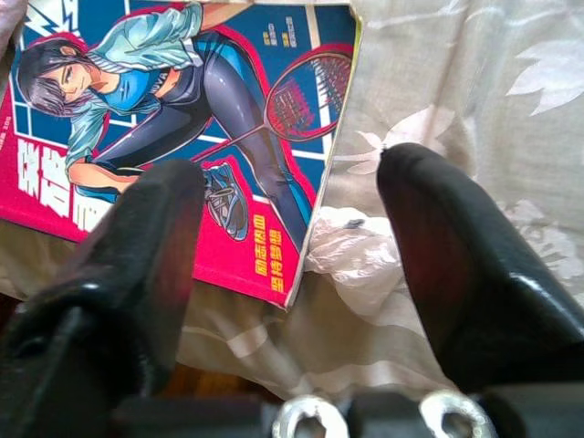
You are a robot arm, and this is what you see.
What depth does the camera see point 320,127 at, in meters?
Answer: around 0.183 meters
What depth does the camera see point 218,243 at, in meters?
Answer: around 0.186 meters
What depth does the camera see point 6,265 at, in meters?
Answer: around 0.248 meters
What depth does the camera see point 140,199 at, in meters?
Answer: around 0.067 meters
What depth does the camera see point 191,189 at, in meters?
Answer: around 0.083 meters
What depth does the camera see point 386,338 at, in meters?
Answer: around 0.184 meters
